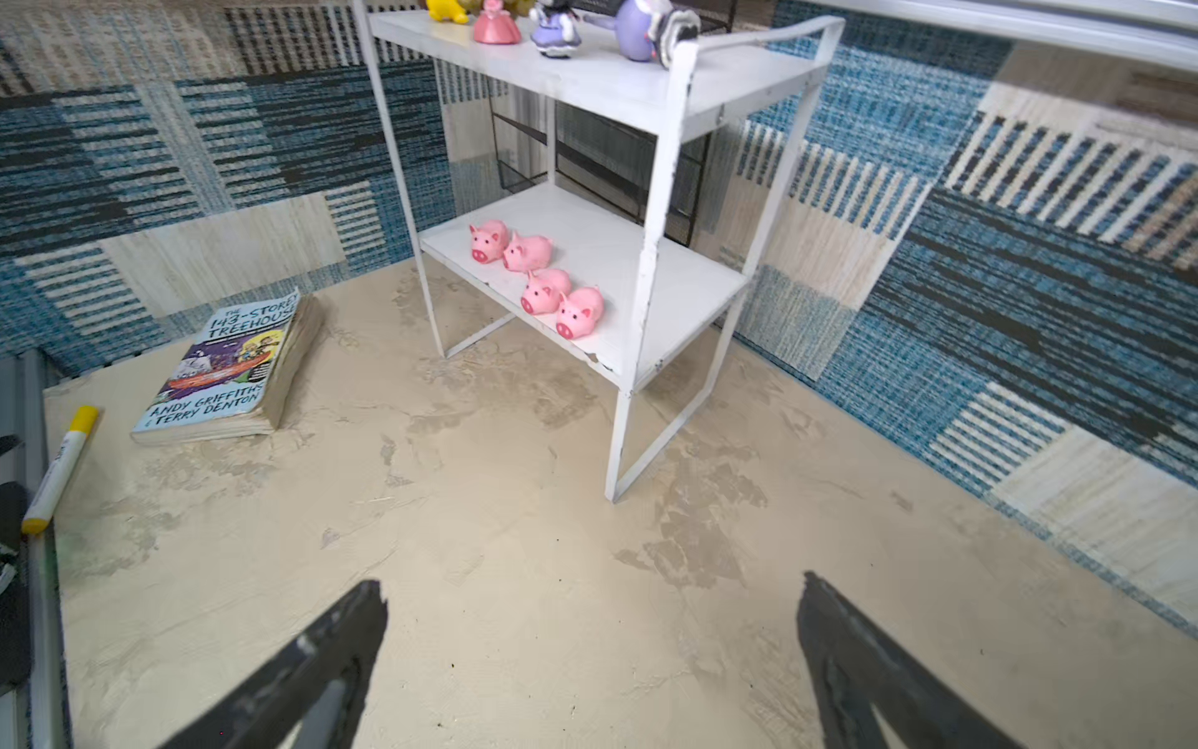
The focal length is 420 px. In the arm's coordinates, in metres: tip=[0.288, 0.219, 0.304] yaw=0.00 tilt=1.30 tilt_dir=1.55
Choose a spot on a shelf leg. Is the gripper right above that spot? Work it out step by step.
Shelf leg: pixel (397, 167)
Spot straight below the gripper: below the picture
Error right in the picture ≈ -0.173 m
Error up in the picture ≈ 0.372 m
Picture right, in the arm's axes = (cos(yaw), sin(yaw)) = (cos(0.00), sin(0.00)) = (1.000, 0.000)
Picture up, in the arm's axes = (-sin(yaw), cos(yaw)) = (0.000, 1.000)
Move = error right * picture right + error up * picture up = -0.173 * (1.000, 0.000) + 0.372 * (0.000, 1.000) = (-0.173, 0.372) m
New position = tip + move = (0.288, 0.219) + (-0.173, 0.372) = (0.115, 0.591) m
Length of the move = sqrt((-0.173)^2 + 0.372^2) = 0.410 m
Lined up (within 0.02 m)? 0.410 >= 0.02, so no
